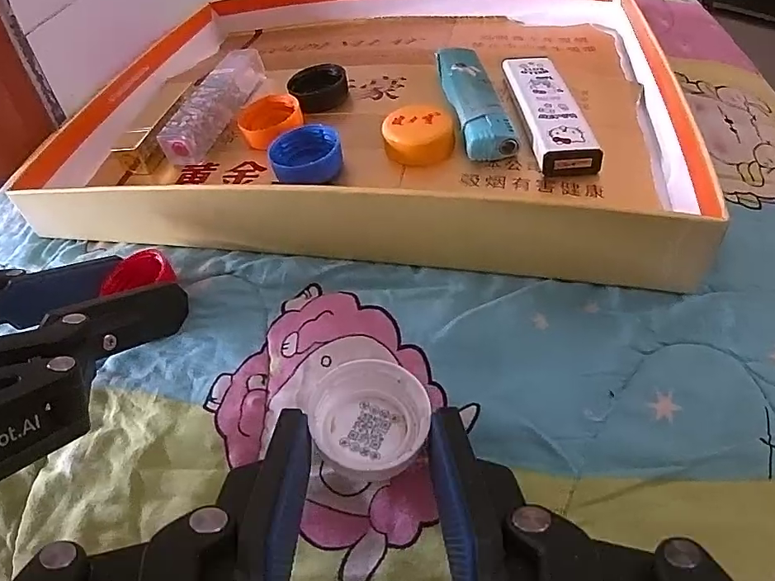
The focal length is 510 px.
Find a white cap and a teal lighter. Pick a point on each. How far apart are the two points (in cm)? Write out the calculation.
White cap: at (370, 413), depth ~ 12.7 cm
Teal lighter: at (489, 134), depth ~ 18.9 cm
Offset across the image ~ 10.4 cm
Depth offset = 18.9 - 12.7 = 6.2 cm
Straight-line distance = sqrt(offset across the image**2 + depth offset**2) = sqrt(10.4**2 + 6.2**2) = 12.1 cm
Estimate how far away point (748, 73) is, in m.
0.231
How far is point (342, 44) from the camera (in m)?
0.298
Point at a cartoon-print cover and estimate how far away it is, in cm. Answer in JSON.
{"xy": [750, 413], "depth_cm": 11.5}
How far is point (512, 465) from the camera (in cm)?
12.2
